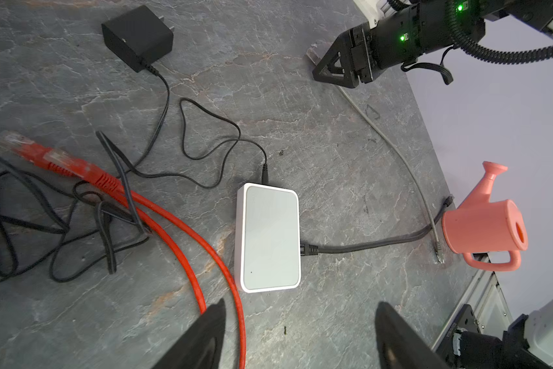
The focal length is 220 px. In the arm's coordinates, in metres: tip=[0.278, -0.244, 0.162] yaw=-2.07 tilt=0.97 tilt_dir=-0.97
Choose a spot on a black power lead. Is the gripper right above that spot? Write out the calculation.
Black power lead: pixel (310, 249)
Going straight down, the gripper lands at: (208, 298)
Error right in the picture: about 0.111 m
Error up in the picture: about 0.048 m
Picture right, in the arm's axes = (cos(yaw), sin(yaw)) = (cos(-2.07), sin(-2.07)) = (-0.479, -0.878)
Picture up, in the arm's axes = (-sin(yaw), cos(yaw)) = (0.878, -0.479)
Move = error right * picture right + error up * picture up = 0.111 * (-0.479, -0.878) + 0.048 * (0.878, -0.479) = (-0.011, -0.120) m
Target = tip + move = (0.278, -0.244) + (-0.011, -0.120) = (0.267, -0.364) m
Distance to move = sqrt((-0.011)^2 + (-0.120)^2) = 0.121 m
Lined up (within 0.02 m)? 0.121 >= 0.02, so no
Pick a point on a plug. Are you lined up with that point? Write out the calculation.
Plug: pixel (136, 34)
Going straight down, the gripper lands at: (208, 298)
Error right in the picture: about -0.102 m
Error up in the picture: about 0.218 m
Picture right, in the arm's axes = (cos(yaw), sin(yaw)) = (cos(-2.07), sin(-2.07)) = (-0.479, -0.878)
Picture up, in the arm's axes = (-sin(yaw), cos(yaw)) = (0.878, -0.479)
Move = error right * picture right + error up * picture up = -0.102 * (-0.479, -0.878) + 0.218 * (0.878, -0.479) = (0.240, -0.015) m
Target = tip + move = (0.278, -0.244) + (0.240, -0.015) = (0.518, -0.259) m
Distance to move = sqrt(0.240^2 + (-0.015)^2) = 0.240 m
Lined up (within 0.02 m)? 0.240 >= 0.02, so no
